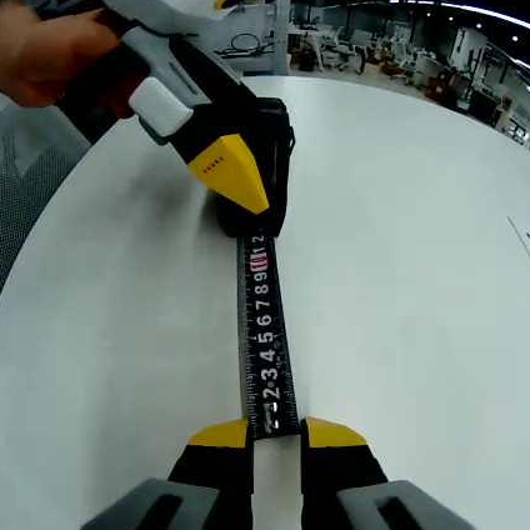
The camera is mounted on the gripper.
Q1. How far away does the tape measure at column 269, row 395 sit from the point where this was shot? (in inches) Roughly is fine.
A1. 5 in

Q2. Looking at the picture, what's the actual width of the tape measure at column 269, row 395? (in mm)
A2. 24 mm

